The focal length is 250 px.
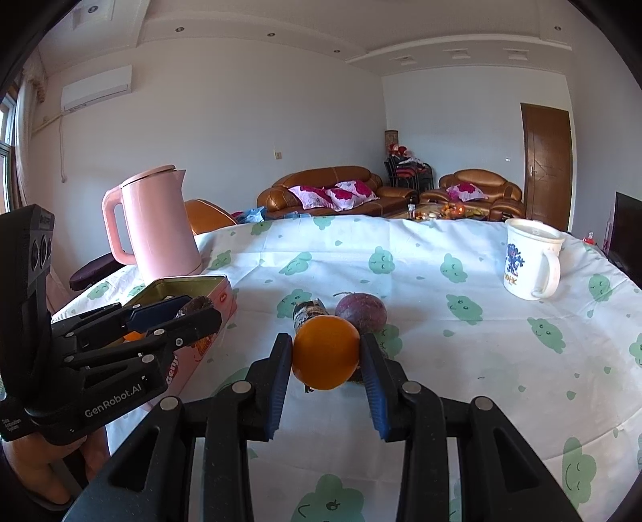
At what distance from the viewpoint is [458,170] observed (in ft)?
11.21

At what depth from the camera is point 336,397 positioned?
18.3 cm

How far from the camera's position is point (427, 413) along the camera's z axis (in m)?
0.06

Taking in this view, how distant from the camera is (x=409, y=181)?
3656mm

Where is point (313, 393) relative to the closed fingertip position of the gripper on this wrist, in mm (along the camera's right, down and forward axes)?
(-10, 61, 59)

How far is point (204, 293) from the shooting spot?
0.34 m

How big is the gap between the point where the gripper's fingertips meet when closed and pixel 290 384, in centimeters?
9.6

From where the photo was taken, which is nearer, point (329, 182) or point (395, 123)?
point (329, 182)

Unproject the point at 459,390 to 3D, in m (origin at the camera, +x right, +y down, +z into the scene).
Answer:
(0.113, 0.094, 0.166)

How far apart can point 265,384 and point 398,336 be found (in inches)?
7.45

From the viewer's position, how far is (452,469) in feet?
0.34

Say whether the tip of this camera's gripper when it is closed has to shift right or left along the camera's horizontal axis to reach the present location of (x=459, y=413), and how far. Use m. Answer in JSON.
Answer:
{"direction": "right", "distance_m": 0.045}

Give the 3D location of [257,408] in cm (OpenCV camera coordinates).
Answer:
(-2.2, 4.3, 7.1)

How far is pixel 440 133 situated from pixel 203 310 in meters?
4.55

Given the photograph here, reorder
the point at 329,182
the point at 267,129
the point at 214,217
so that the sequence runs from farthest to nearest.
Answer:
the point at 329,182 → the point at 267,129 → the point at 214,217

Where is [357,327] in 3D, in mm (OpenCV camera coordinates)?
(31, 47, 224)

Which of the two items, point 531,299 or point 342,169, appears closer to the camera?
point 531,299

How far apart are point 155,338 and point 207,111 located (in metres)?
2.87

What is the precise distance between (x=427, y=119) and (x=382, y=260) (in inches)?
173.02

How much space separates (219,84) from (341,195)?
1998 millimetres

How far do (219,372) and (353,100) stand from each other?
4.37 metres

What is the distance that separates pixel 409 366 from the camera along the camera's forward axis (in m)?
0.20

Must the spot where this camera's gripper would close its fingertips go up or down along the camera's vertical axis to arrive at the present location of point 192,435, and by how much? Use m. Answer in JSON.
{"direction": "down", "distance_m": 0.017}

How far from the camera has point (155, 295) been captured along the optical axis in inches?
12.98

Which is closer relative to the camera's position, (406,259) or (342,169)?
(406,259)

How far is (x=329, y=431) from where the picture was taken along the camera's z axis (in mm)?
154

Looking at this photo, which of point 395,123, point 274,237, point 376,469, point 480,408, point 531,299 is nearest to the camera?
point 480,408
